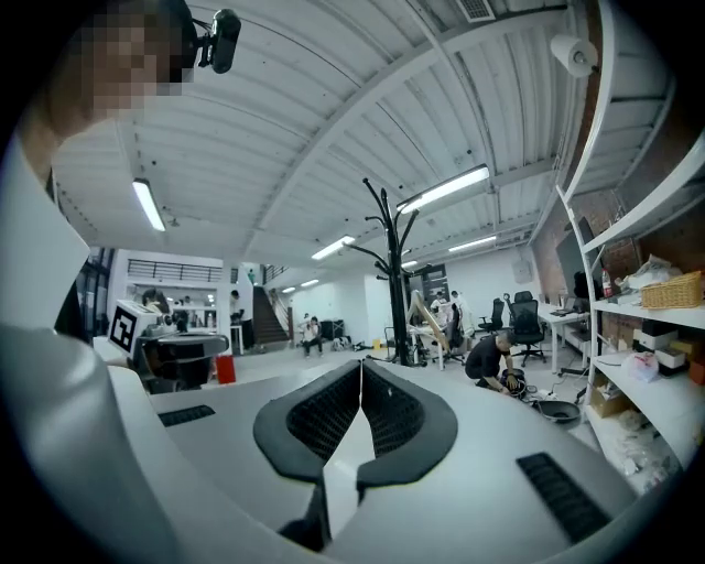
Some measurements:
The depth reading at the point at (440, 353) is 2.6 metres.
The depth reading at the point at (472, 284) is 4.6 metres.
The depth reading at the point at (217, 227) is 2.6 metres.
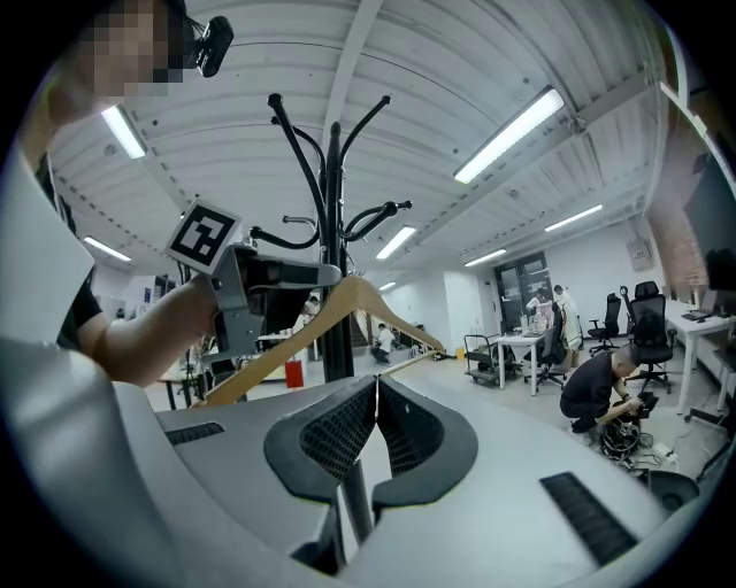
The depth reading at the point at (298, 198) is 2.1 metres.
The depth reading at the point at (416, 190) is 2.1 metres.
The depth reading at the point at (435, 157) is 1.6 metres.
